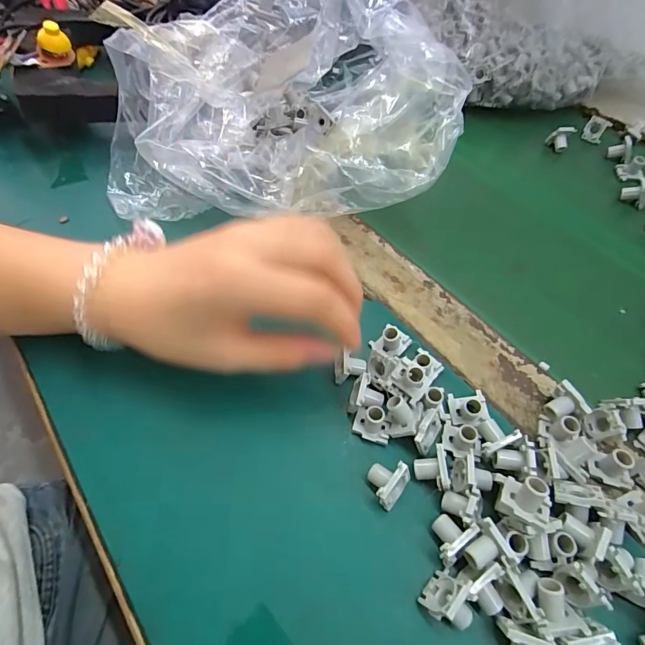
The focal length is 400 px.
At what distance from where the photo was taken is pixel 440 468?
20.4 cm

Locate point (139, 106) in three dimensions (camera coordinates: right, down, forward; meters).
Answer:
(-0.160, -0.189, 0.351)

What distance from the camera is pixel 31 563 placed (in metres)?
0.320

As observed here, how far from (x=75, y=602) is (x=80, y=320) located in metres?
0.252

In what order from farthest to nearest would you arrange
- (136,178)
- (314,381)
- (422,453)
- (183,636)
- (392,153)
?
(136,178) → (392,153) → (314,381) → (422,453) → (183,636)

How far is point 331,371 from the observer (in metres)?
0.241

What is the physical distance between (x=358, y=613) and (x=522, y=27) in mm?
552

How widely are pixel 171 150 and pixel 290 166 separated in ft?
0.285

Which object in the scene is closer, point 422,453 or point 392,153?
point 422,453

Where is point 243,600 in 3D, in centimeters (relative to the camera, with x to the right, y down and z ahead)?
(-3.5, 12.5, 18.0)

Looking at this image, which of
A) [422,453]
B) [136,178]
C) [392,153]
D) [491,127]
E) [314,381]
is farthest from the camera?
[491,127]

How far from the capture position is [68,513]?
35.4cm

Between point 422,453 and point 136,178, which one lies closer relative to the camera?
point 422,453

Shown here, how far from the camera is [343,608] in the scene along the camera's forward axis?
180 millimetres

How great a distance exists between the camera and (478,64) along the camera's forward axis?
39.6 cm

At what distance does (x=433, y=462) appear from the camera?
206 millimetres

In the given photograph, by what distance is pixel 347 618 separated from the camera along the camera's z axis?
17.8 cm

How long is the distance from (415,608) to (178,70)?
352mm

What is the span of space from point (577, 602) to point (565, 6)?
1.709 ft

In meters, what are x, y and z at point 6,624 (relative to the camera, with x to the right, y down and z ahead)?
(-0.215, 0.206, 0.273)

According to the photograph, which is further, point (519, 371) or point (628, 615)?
point (519, 371)

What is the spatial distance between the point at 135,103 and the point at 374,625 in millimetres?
408

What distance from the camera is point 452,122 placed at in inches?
10.96
